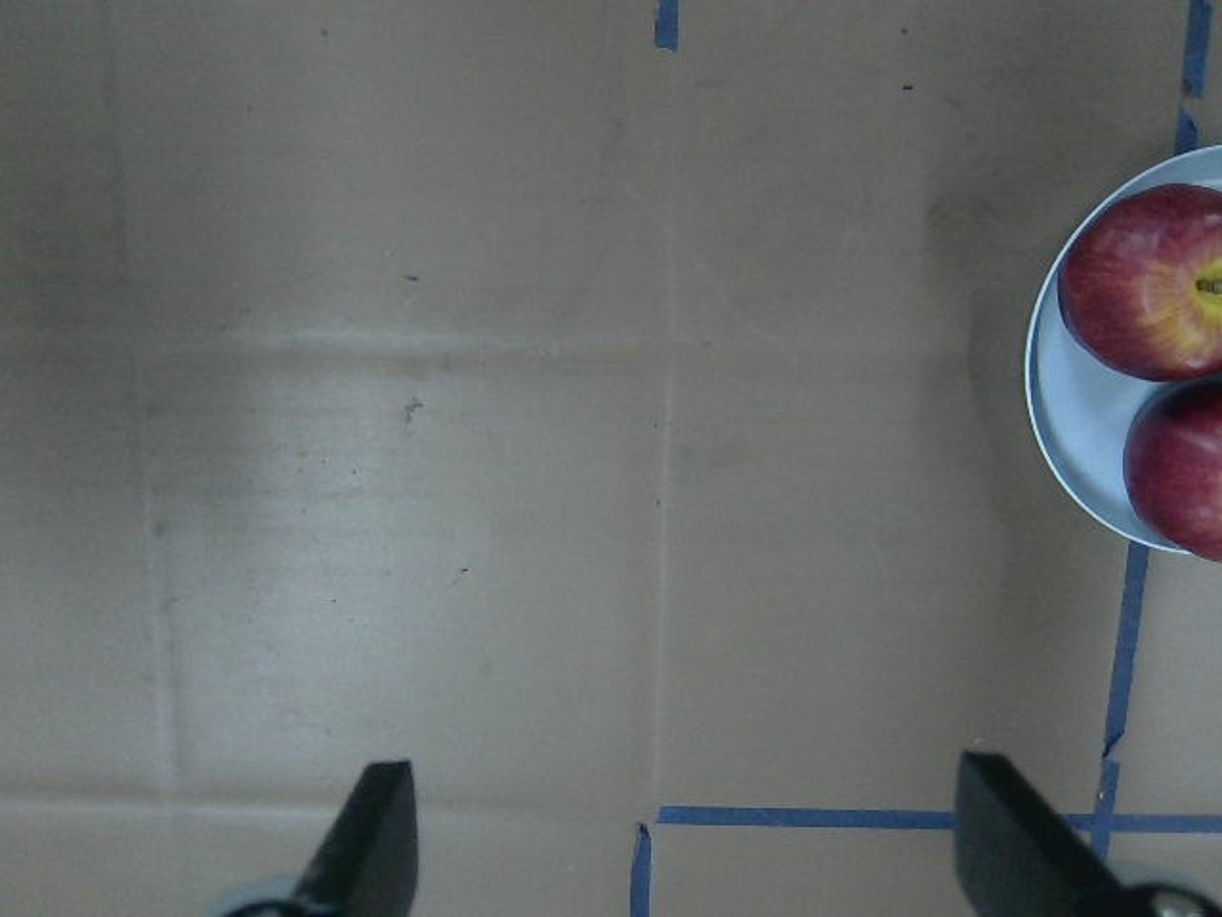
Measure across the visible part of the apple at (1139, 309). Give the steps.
Physical size ≈ 7.3 cm
Edge pixels: (1139, 193), (1139, 375)
Size in pixels = 375 - 193 = 182 px
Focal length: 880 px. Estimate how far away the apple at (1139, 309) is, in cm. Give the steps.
Distance from the camera = focal length · physical size / size in pixels = 880 · 7.3 / 182 = 35.3 cm
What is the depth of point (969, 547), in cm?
42.9
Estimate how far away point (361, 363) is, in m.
0.41
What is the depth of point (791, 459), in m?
0.42
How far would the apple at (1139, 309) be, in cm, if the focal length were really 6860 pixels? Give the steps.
Distance from the camera = focal length · physical size / size in pixels = 6860 · 7.3 / 182 = 275.2 cm
